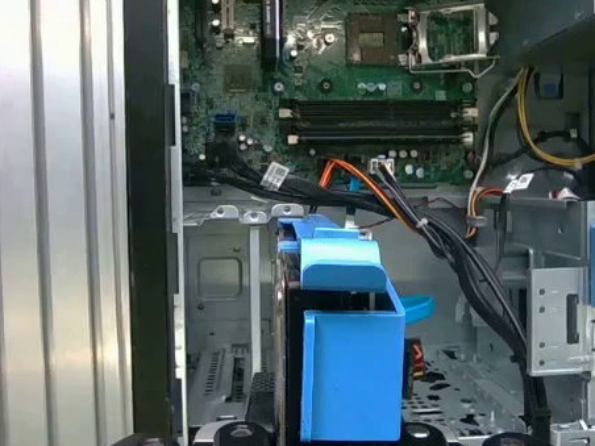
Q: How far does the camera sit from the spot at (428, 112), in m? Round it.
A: ~0.42 m.
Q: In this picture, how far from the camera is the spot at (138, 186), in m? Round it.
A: ~0.26 m.
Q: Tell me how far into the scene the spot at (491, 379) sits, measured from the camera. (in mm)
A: ~407 mm.
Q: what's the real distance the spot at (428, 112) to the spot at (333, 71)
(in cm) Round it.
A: ~8 cm.
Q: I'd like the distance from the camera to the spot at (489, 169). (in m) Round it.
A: ~0.43 m.
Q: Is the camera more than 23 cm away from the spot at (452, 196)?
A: Yes.
